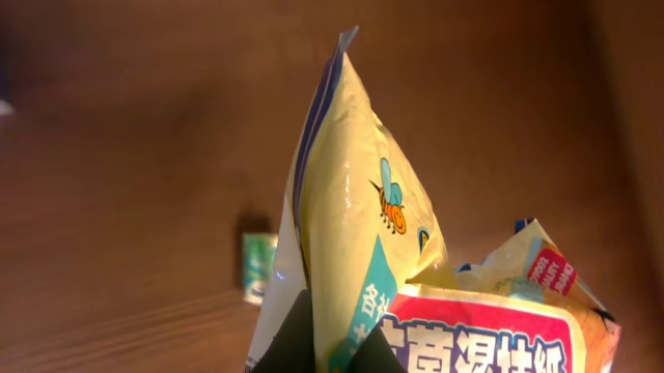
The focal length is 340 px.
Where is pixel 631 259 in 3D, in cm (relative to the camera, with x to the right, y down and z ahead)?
(45.3, 11.2, 50.0)

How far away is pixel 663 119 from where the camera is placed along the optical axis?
483 millimetres

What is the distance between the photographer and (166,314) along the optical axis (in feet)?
1.213

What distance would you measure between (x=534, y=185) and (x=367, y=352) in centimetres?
50.2

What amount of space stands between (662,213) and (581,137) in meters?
0.172

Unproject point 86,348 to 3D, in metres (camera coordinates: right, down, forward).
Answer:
(-0.257, 0.173, 0.353)

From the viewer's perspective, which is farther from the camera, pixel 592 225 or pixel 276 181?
pixel 592 225

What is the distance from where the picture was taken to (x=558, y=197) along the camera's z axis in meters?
0.481

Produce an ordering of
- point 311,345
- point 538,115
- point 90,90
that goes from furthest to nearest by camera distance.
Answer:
1. point 538,115
2. point 90,90
3. point 311,345

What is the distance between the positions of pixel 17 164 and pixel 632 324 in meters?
0.820

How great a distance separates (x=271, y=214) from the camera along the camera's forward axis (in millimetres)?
399

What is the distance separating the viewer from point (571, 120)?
494 millimetres

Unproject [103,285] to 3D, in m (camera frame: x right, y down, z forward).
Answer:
(-0.243, 0.108, 0.359)

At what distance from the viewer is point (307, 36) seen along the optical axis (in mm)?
422

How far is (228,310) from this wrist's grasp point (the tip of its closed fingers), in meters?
0.328

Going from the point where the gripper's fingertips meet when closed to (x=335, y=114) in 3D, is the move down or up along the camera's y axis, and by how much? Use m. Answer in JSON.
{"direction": "up", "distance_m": 0.055}

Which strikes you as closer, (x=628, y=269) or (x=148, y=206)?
(x=148, y=206)

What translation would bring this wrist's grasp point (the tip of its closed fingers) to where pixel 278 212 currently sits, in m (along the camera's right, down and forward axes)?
(-0.060, -0.002, 0.306)

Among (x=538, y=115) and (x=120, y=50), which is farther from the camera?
(x=538, y=115)

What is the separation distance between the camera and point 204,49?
1.298 ft

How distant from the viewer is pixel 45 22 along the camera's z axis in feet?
1.193

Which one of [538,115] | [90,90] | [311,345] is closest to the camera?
[311,345]

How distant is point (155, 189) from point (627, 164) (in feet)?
2.182

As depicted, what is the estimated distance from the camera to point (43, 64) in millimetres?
361

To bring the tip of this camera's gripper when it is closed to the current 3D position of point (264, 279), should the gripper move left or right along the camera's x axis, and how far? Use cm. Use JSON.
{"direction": "left", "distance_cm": 7.0}

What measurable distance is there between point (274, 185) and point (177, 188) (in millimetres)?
108

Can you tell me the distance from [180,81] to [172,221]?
6.35 inches
